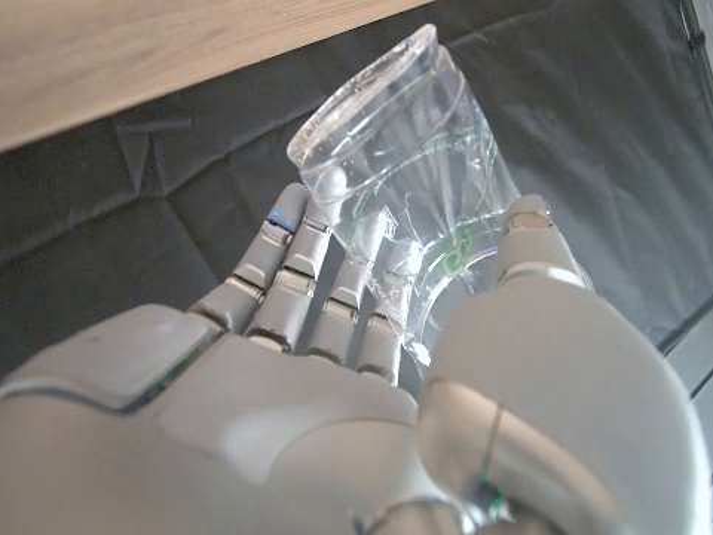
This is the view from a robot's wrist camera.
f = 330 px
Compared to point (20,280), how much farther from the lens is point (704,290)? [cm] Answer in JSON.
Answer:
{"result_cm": 44.6}
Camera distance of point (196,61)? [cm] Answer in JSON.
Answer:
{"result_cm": 41.8}
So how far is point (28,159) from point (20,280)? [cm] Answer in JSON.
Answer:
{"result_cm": 13.8}
